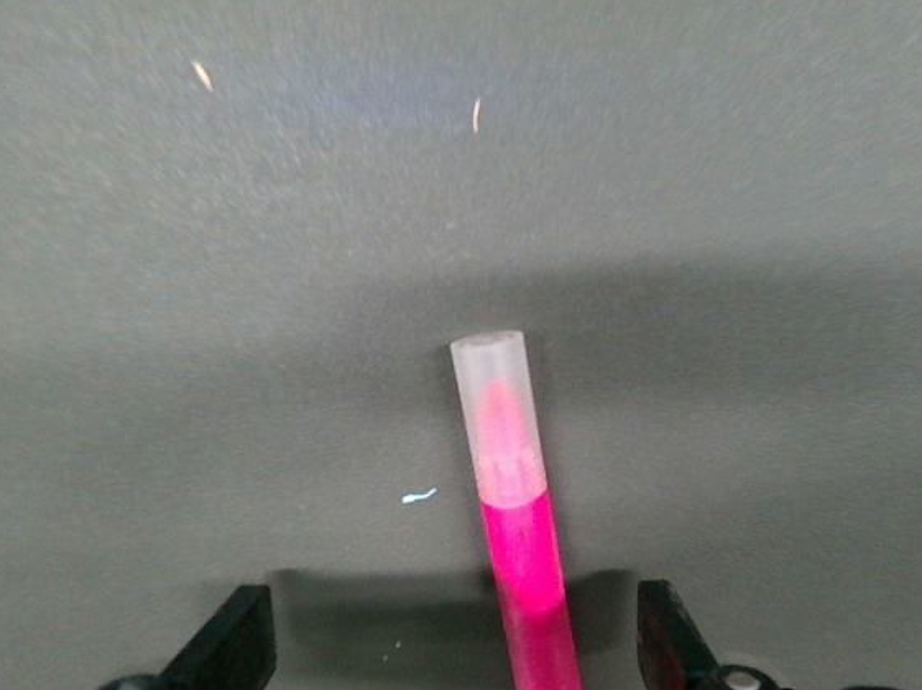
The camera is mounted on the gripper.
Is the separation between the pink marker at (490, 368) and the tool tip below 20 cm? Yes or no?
Yes
